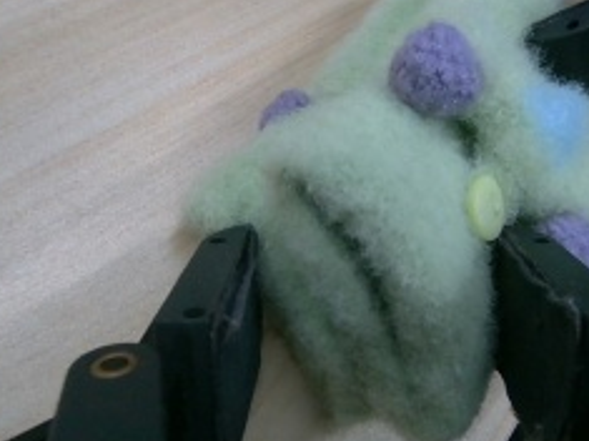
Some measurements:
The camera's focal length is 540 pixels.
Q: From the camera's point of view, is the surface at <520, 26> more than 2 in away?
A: yes
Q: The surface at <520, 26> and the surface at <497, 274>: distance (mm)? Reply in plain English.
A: The actual distance between the surface at <520, 26> and the surface at <497, 274> is close to 50 mm.
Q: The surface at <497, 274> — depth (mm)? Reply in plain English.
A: The distance from the camera to the surface at <497, 274> is 84 mm.
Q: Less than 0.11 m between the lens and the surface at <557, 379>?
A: yes
